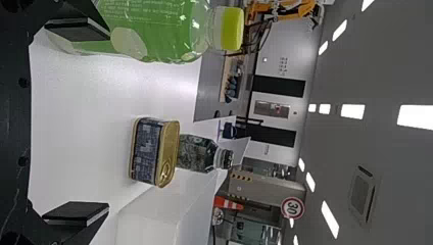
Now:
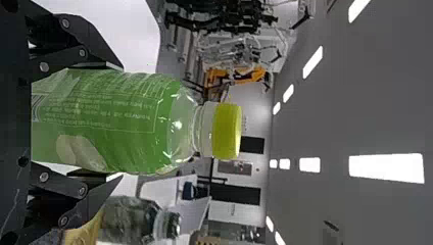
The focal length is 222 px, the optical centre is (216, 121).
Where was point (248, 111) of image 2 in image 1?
[290, 52]
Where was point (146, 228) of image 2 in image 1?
[208, 160]
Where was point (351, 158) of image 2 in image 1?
[403, 107]
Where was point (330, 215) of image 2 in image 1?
[366, 162]
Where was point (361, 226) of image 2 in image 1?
[398, 174]
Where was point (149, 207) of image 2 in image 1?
[210, 145]
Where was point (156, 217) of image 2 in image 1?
[215, 153]
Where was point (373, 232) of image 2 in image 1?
[410, 181]
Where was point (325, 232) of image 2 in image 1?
[358, 177]
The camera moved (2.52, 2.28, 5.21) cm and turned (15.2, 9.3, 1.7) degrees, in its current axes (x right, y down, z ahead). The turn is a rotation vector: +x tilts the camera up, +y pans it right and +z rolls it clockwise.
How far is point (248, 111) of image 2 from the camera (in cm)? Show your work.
In image 1: (290, 52)
Lens distortion: small
Without the rotation = (290, 52) rotated by (-15.2, -9.3, -1.7) degrees = (248, 113)
Shift in y = 113 - 111 = 2 px, too small to triangulate
Estimated depth ≈ 795.1 cm
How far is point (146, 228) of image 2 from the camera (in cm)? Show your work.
In image 1: (208, 160)
Lens distortion: small
Without the rotation = (208, 160) rotated by (-15.2, -9.3, -1.7) degrees = (171, 228)
Shift in x = 171 - 146 = 25 px
Pixels from centre = 171 - 216 = -45 px
Depth = (focal length × move right - pixels from centre × move ahead) / shift = (222 × 2.52 - (-45) × 5.21) / 25 = (559.44 - (-234.45)) / 25 = 793.89 / 25 = 31.8 cm
